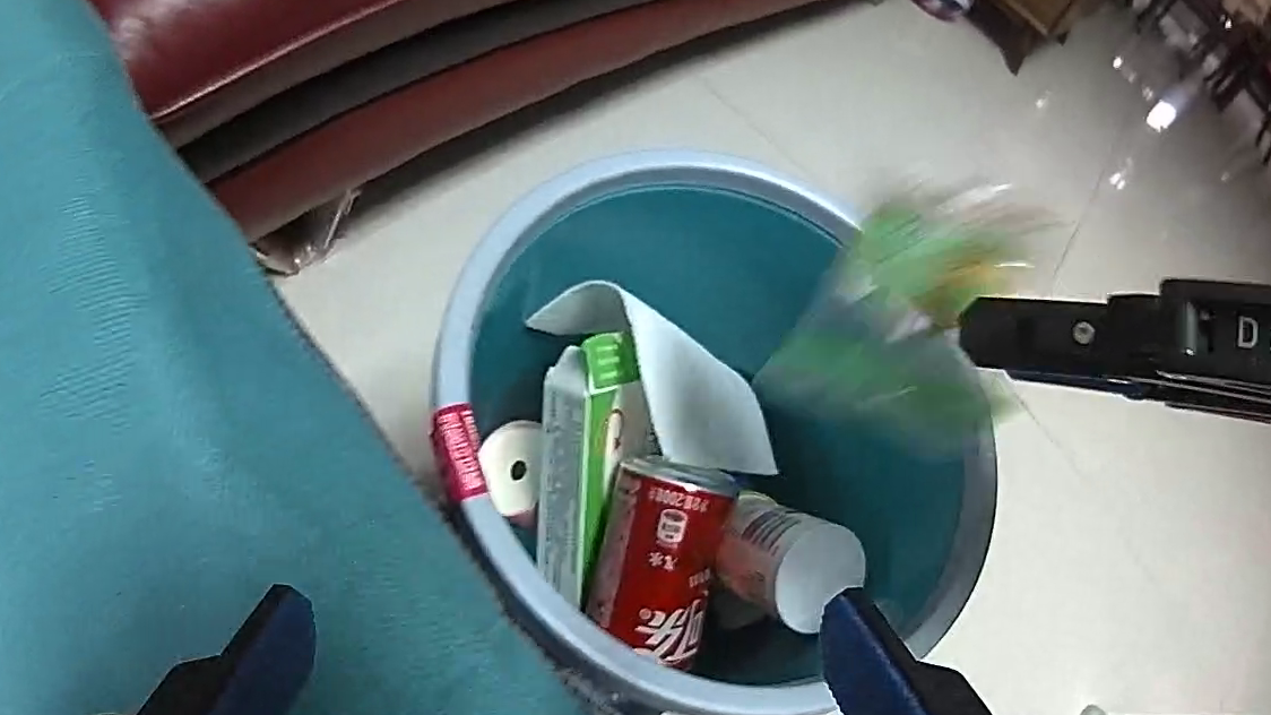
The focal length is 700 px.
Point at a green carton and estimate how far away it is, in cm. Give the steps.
Location: (578, 459)
Opposite edges: (593, 575), (602, 332)
Apparent size = √((602 − 593)² + (575 − 332)²) = 243 px
True size ≈ 11.0 cm
Distance = focal length × true size / apparent size = 700 × 11.0 / 243 = 31.7 cm
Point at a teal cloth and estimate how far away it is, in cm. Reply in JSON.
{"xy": [18, 414], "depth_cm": 13.0}
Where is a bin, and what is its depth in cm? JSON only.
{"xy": [470, 312], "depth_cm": 23.4}
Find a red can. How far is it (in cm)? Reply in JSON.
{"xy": [663, 561], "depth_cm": 28.8}
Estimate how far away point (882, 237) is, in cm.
18.9
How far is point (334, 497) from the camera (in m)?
0.148
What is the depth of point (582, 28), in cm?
65.0
